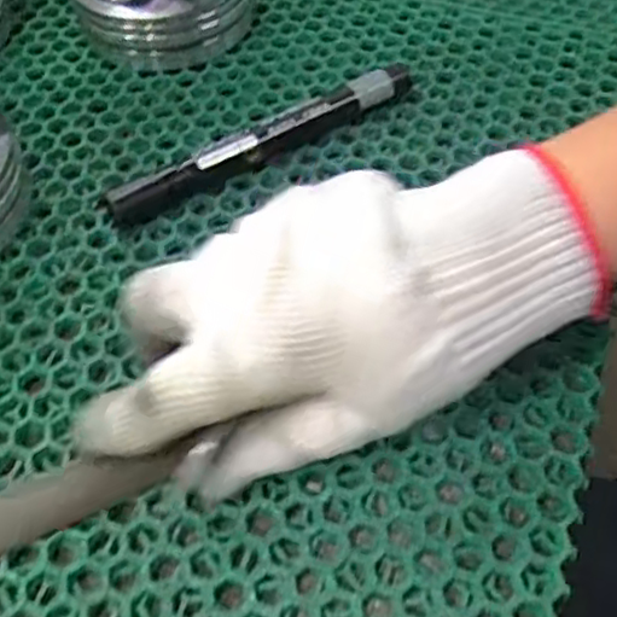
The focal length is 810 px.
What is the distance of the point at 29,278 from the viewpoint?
1.023ft

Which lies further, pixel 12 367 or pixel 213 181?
pixel 213 181

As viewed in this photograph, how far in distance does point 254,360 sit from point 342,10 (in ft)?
0.808

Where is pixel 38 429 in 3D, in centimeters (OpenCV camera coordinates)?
(-9.1, 4.0, 27.4)

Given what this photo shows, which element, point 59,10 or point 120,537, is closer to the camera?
point 120,537

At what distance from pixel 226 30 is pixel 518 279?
0.753 feet

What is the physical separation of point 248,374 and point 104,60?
22.4 cm

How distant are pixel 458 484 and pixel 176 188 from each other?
0.521ft

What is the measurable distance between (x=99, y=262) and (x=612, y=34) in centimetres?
27.1

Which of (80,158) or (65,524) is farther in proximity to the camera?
(80,158)

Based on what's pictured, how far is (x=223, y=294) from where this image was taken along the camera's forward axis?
0.789 ft

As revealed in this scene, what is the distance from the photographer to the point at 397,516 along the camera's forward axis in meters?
0.255

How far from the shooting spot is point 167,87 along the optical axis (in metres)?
0.375

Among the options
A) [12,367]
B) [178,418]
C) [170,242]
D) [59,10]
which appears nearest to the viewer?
[178,418]

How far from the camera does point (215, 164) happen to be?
32.6 centimetres

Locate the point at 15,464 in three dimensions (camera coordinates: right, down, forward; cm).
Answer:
(-9.6, 5.1, 26.7)

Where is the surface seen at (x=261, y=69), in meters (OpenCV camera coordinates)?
(-0.023, -0.114, 0.380)

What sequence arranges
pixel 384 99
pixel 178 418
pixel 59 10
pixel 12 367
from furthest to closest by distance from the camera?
pixel 59 10, pixel 384 99, pixel 12 367, pixel 178 418

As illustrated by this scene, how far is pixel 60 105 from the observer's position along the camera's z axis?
1.214 feet

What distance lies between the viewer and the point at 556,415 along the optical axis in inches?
10.78

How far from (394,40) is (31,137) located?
0.178 metres

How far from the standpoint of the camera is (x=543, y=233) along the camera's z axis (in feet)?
0.766

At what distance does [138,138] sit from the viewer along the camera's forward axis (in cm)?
35.5
